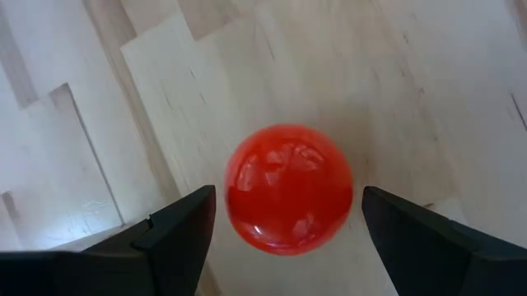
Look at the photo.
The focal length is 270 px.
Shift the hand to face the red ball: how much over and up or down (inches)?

0.0 to the left, then 0.3 up

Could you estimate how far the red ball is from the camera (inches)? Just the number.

4.0

